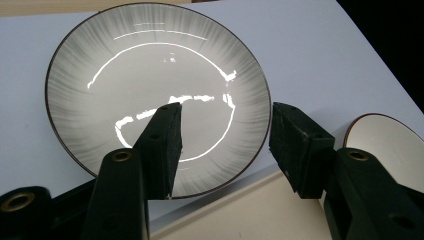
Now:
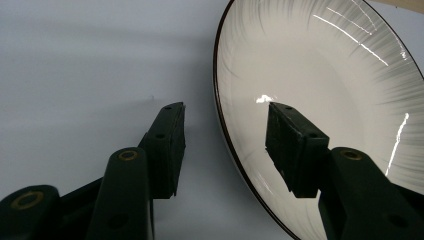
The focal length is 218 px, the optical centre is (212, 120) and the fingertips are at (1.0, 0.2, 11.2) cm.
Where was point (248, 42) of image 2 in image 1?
[95, 64]
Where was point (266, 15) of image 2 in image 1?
[107, 36]
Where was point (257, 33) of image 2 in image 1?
[102, 54]
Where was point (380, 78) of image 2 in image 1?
[227, 59]
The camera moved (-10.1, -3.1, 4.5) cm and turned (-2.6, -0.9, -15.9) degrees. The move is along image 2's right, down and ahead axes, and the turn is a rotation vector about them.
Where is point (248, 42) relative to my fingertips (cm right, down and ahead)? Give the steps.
Same point in image 1: (95, 64)
Lens distortion: small
Corrected for the turn = (95, 64) rotated by (2.6, 0.9, 15.9) degrees = (119, 24)
Parallax in x = 119 - 248 = -129 px
Pixels from centre = 119 - 212 = -93 px
Depth = (focal length * move right - pixels from centre * move ahead) / parallax = (218 * (-10.1) - (-93) * 4.5) / (-129) = (-2201.8 - (-418.5)) / (-129) = -1783.3 / (-129) = 13.8 cm
Right of the camera = (x - centre x) * depth / focal length = (248 - 212) * 13.8 / 218 = 2.3 cm
Down from the camera = (y - centre y) * depth / focal length = (42 - 120) * 13.8 / 218 = -4.9 cm
From the fingertips = (right, down, depth) - fingertips = (2.3, -4.9, 13.8) - (1.0, 0.2, 11.2) = (1.3, -5.1, 2.6) cm
Would the fingertips close on that exact spot? no
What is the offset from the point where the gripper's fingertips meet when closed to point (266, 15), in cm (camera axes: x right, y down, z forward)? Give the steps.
Same point in image 1: (107, 36)
Lens distortion: small
Corrected for the turn = (107, 36) rotated by (2.6, 0.9, 15.9) degrees = (138, -1)
Parallax in x = 138 - 266 = -128 px
Pixels from centre = 138 - 212 = -74 px
Depth = (focal length * move right - pixels from centre * move ahead) / parallax = (218 * (-10.1) - (-74) * 4.5) / (-128) = (-2201.8 - (-333)) / (-128) = -1868.8 / (-128) = 14.6 cm
Right of the camera = (x - centre x) * depth / focal length = (266 - 212) * 14.6 / 218 = 3.6 cm
Down from the camera = (y - centre y) * depth / focal length = (15 - 120) * 14.6 / 218 = -7.0 cm
From the fingertips = (right, down, depth) - fingertips = (3.6, -7.0, 14.6) - (1.0, 0.2, 11.2) = (2.6, -7.2, 3.4) cm
Would the fingertips close on that exact spot? no
